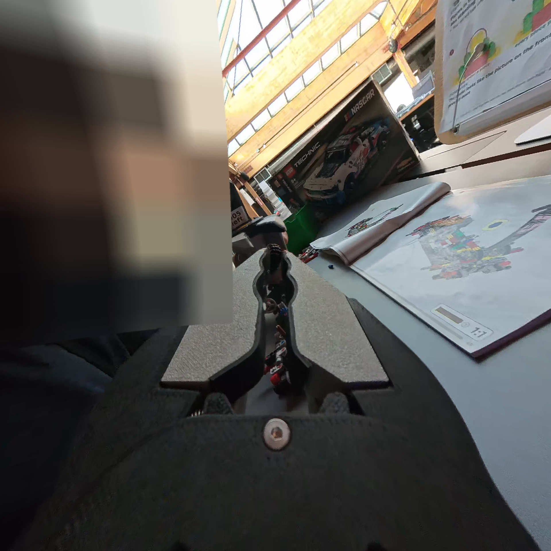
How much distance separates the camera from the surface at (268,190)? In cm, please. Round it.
Somewhere near 479 cm.
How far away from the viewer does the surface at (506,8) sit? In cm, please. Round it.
About 26 cm.
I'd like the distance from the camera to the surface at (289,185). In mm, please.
I'd estimate 905 mm.
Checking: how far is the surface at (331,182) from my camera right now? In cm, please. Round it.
Around 83 cm.
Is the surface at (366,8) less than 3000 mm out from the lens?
No
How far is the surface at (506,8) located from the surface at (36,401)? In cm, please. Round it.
Roughly 64 cm in a straight line.
